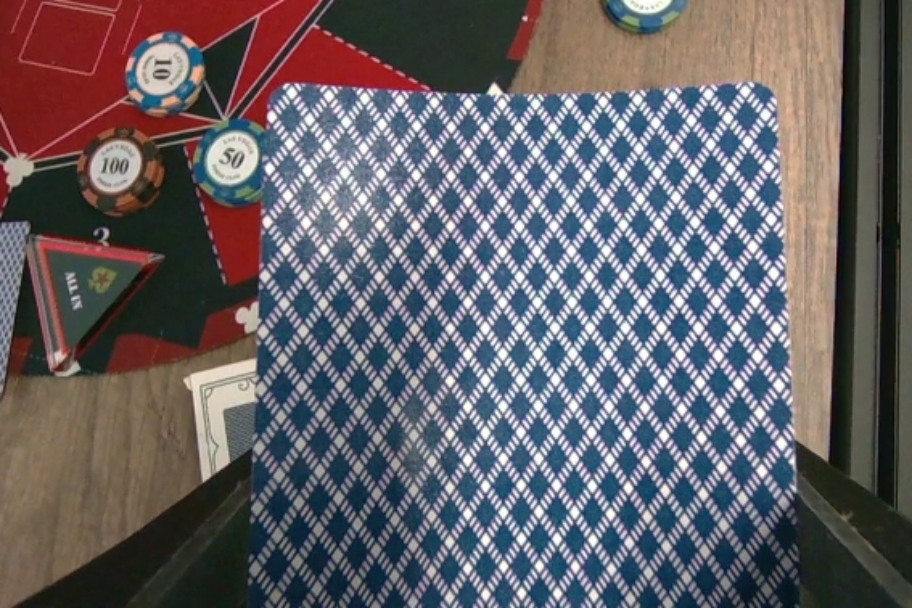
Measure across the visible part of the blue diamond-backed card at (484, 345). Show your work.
Actual size ≈ 5.9 cm
Edge pixels: (259, 345), (787, 345)
Size in the image = 787 − 259 = 528 px
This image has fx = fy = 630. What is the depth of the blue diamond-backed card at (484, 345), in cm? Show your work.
Depth = focal length × actual size / size in the image = 630 × 5.9 / 528 = 7.0 cm
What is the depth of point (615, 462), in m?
0.07
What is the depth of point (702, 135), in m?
0.07
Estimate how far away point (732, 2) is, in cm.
30.3
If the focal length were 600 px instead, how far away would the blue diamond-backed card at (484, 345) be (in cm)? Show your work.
Depth = focal length × actual size / size in the image = 600 × 5.9 / 528 = 6.7 cm
